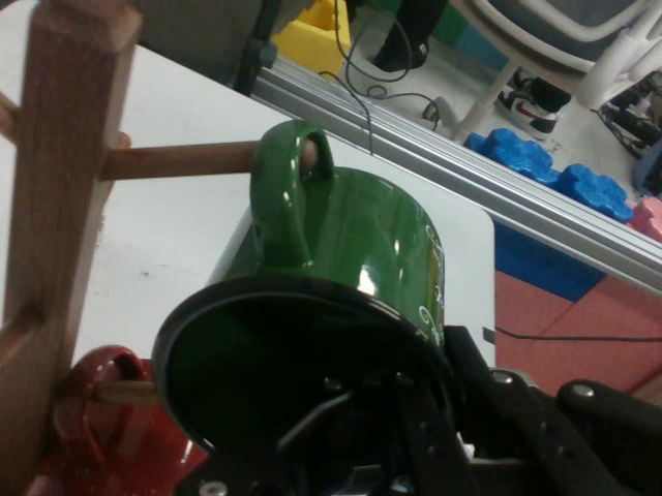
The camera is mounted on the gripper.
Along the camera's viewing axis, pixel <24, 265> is 0.207 m out.
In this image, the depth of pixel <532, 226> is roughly 0.929 m.
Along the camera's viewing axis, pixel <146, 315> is 0.474 m out.
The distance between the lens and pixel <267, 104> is 0.852 m.
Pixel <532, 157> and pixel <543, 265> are 0.174 m apart.
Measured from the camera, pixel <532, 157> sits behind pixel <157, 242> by 0.486 m.
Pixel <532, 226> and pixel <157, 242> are 0.599 m apart.
